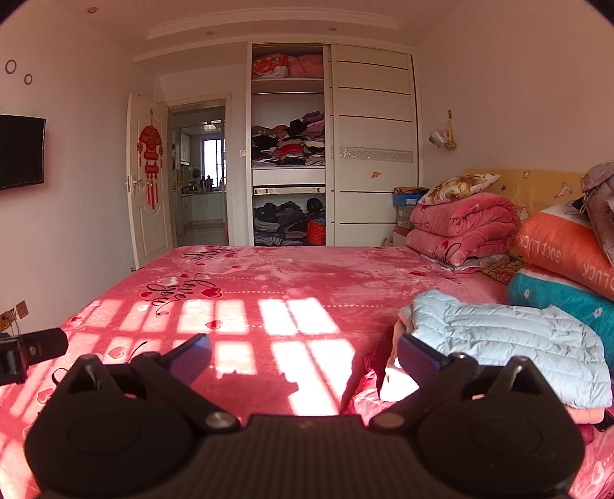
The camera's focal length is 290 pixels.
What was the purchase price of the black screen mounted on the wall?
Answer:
The photo cannot tell.
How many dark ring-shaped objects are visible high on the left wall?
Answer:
There are two dark ring-shaped objects high on the left wall.
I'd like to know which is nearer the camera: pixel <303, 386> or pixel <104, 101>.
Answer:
Closer: pixel <303, 386>
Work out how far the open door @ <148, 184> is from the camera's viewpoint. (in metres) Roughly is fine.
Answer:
2.2 m or so.
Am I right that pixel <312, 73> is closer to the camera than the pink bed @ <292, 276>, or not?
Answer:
no
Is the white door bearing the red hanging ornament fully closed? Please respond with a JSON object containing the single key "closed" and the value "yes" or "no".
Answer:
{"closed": "no"}
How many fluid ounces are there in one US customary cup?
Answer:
Eight fluid ounces.
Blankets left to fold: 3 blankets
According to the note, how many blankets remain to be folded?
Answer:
There are 3 blankets left to fold.
